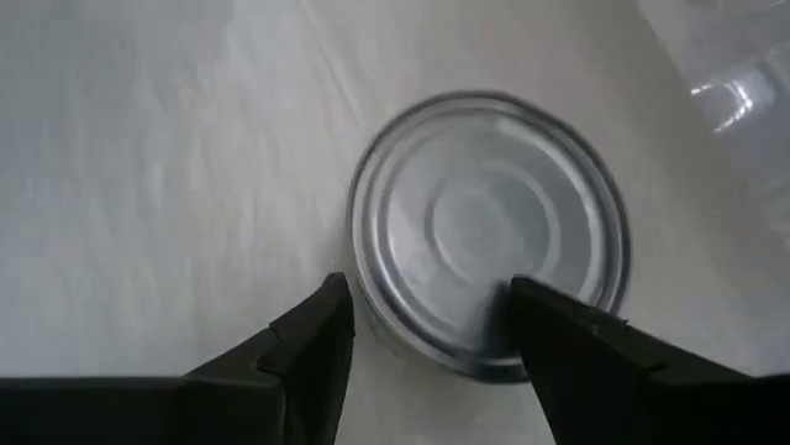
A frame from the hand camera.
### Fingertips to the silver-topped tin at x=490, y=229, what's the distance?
25 mm

